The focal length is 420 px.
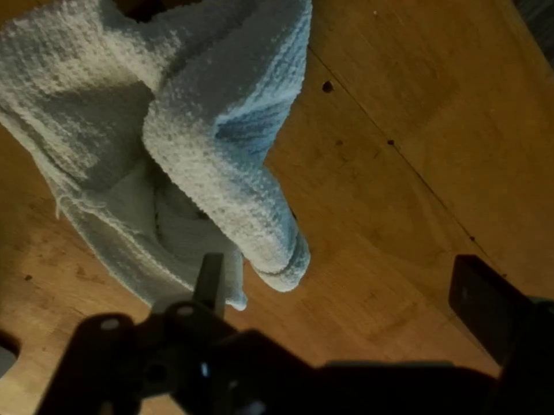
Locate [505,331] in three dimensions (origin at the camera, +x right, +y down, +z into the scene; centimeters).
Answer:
(6.8, 3.7, 12.9)

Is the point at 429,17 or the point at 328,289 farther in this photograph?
the point at 328,289

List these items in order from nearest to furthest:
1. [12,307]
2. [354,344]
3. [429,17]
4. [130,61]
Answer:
1. [130,61]
2. [429,17]
3. [12,307]
4. [354,344]

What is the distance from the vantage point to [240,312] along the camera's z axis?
0.420 metres

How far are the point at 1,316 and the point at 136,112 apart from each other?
0.278 meters

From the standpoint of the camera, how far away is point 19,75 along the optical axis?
0.594ft

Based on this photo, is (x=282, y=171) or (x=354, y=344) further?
(x=354, y=344)

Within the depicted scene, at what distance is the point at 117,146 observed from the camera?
0.681 feet

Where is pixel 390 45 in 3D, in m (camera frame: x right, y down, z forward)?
(0.092, -0.131, 0.347)

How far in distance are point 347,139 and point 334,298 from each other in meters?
0.166

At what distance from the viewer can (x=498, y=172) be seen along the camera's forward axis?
0.414 m

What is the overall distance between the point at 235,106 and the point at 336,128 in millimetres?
210

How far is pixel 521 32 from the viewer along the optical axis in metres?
0.363

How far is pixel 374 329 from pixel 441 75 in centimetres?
26.6

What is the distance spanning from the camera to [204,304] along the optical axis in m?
0.122

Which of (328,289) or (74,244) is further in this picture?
(328,289)

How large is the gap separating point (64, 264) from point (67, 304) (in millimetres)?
42

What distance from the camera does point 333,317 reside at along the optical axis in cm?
44.5

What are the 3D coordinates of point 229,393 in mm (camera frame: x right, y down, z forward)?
(-10, 41, 93)

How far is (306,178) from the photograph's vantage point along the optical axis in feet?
1.239

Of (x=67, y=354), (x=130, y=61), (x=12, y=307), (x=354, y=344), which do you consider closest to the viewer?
(x=67, y=354)

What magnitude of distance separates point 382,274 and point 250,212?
291 millimetres

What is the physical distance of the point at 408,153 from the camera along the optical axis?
1.272 feet
